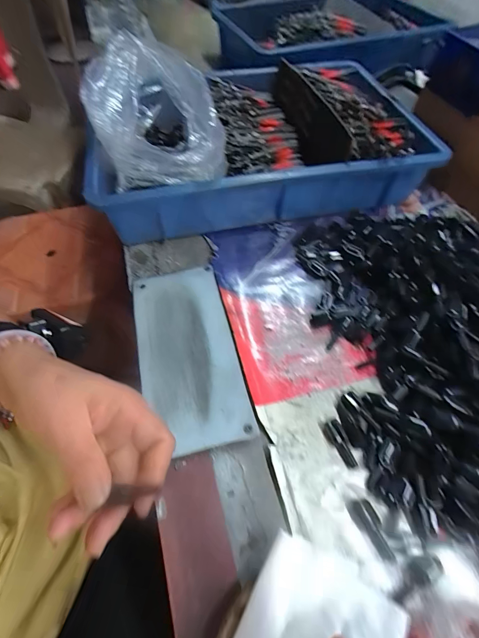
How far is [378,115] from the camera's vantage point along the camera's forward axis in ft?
1.347

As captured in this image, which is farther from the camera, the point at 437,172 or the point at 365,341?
the point at 437,172

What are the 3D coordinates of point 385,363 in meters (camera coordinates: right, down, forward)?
(0.144, 0.044, 0.304)

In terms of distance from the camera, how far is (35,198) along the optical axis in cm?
85.8

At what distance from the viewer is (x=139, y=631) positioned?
32.8 centimetres

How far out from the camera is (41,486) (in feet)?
0.890

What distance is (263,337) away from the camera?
0.329 metres

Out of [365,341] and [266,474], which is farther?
[365,341]

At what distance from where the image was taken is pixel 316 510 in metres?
0.243

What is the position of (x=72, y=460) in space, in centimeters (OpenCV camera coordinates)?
(-10.0, 8.5, 18.6)

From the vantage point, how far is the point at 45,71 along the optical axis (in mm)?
1046

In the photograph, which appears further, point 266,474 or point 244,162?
point 244,162

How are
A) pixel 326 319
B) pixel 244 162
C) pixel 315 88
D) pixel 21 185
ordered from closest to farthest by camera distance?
pixel 326 319 < pixel 244 162 < pixel 315 88 < pixel 21 185

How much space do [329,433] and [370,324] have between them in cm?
12.3

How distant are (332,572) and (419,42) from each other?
85.2cm

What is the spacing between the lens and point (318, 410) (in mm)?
288

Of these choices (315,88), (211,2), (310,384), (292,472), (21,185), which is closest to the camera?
(292,472)

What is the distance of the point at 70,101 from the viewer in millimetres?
1083

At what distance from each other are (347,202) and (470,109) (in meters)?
0.243

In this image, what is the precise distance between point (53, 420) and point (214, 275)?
0.225 m

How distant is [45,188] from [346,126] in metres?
0.885

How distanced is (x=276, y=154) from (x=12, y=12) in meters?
1.069

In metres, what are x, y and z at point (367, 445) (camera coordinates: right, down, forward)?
(0.111, 0.110, 0.268)
